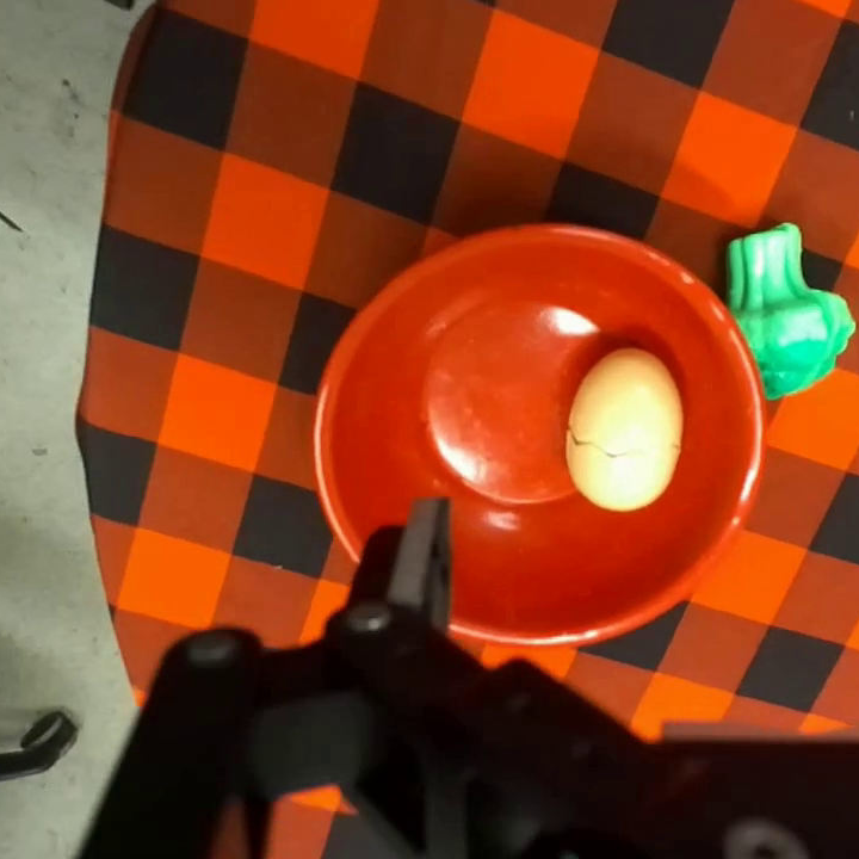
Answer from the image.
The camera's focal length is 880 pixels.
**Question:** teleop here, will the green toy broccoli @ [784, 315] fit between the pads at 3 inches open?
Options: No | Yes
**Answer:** Yes

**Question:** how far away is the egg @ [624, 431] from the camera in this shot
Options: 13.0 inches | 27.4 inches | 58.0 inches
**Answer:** 13.0 inches

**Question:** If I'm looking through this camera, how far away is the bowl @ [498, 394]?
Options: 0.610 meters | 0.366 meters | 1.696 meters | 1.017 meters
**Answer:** 0.366 meters

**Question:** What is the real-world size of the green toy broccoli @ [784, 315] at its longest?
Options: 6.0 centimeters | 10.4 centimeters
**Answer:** 6.0 centimeters

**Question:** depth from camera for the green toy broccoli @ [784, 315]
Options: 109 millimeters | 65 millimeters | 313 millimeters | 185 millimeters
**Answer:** 313 millimeters

